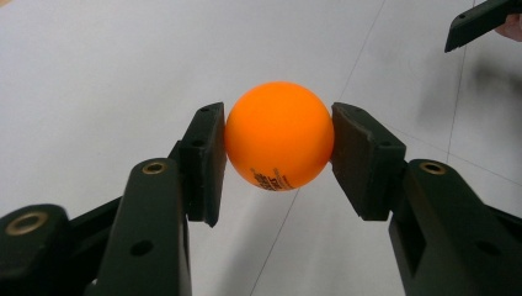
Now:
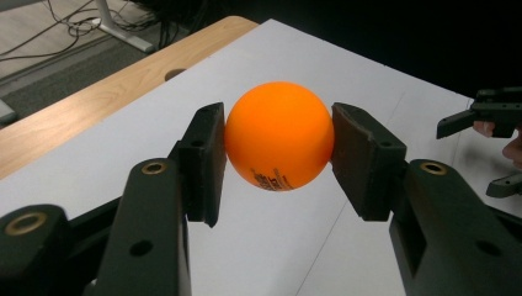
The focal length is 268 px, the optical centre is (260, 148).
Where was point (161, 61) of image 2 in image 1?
out of view
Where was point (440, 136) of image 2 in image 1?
[451, 46]
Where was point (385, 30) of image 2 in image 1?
out of view
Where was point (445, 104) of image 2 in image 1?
[443, 5]
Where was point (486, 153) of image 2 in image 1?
[504, 68]
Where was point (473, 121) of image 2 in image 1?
[506, 15]
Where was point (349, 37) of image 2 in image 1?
out of view
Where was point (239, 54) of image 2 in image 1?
out of view
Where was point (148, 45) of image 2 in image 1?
out of view
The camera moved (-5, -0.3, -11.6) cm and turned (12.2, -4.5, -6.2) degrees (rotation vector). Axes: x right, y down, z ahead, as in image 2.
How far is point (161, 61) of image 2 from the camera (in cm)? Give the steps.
In image 1: out of view, so can't triangulate
Estimated depth ≈ 47.3 cm
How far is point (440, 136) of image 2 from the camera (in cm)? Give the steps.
In image 1: (451, 46)
Lens distortion: small
With the camera's turn undone = (451, 46) rotated by (-12.2, 4.5, 6.2) degrees = (481, 125)
Shift in x = 481 - 440 = 41 px
Pixels from centre = 481 - 260 = 221 px
Depth = (focal length × move right - pixels from centre × move ahead) / shift = (268 × (-5) - 221 × (-11.6)) / 41 = (-1340 - (-2563.6)) / 41 = 1223.6 / 41 = 29.8 cm
